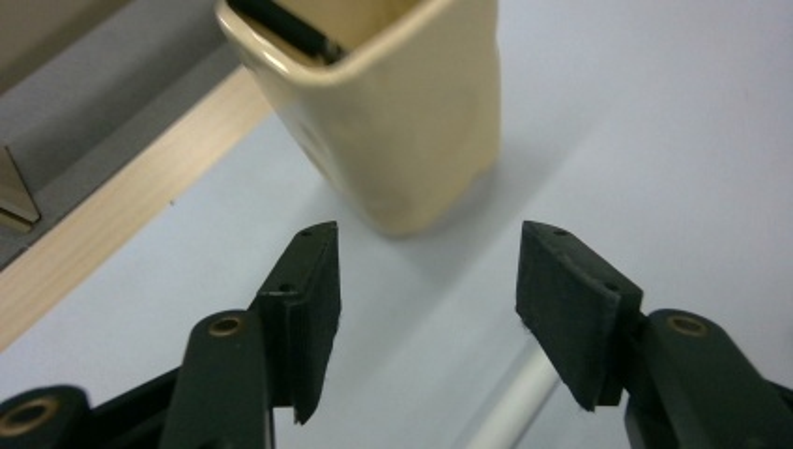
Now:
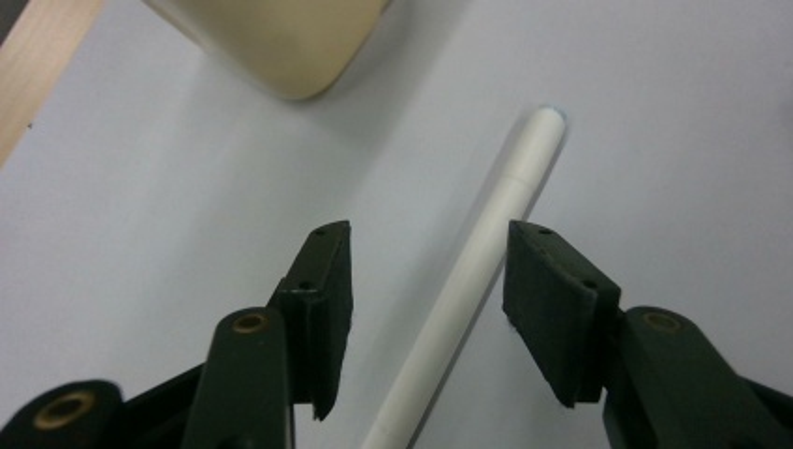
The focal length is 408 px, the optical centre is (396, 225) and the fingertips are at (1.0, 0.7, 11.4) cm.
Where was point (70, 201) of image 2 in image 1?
[186, 269]
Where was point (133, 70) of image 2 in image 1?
[263, 179]
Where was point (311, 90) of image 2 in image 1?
[405, 228]
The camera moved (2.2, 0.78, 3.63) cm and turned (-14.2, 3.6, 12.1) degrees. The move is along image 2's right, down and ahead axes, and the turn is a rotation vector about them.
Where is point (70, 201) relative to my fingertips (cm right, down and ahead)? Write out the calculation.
Same point in image 1: (186, 269)
Lens distortion: small
Corrected for the turn = (186, 269) rotated by (14.2, -3.6, -12.1) degrees = (158, 215)
Disparity in x = 158 - 70 = 88 px
Pixels from centre = 158 - 396 = -238 px
Depth = (focal length * move right - pixels from centre * move ahead) / disparity = (408 * 2.2 - (-238) * 3.63) / 88 = (897.6 - (-863.94)) / 88 = 1761.54 / 88 = 20.0 cm
Right of the camera ≈ -16.2 cm
Down from the camera ≈ -1.2 cm
Offset = (right, down, depth) - fingertips = (-16.2, -1.2, 20.0) - (1.0, 0.7, 11.4) = (-17.2, -1.9, 8.6) cm
Is that point where the fingertips would close? no
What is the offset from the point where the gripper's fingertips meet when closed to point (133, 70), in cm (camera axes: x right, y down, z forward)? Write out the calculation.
Same point in image 1: (263, 179)
Lens distortion: small
Corrected for the turn = (263, 179) rotated by (14.2, -3.6, -12.1) degrees = (208, 105)
Disparity in x = 208 - 133 = 75 px
Pixels from centre = 208 - 396 = -188 px
Depth = (focal length * move right - pixels from centre * move ahead) / disparity = (408 * 2.2 - (-188) * 3.63) / 75 = (897.6 - (-682.44)) / 75 = 1580.04 / 75 = 21.1 cm
Right of the camera ≈ -13.8 cm
Down from the camera ≈ -8.1 cm
Offset = (right, down, depth) - fingertips = (-13.8, -8.1, 21.1) - (1.0, 0.7, 11.4) = (-14.8, -8.8, 9.7) cm
Is that point where the fingertips would close? no
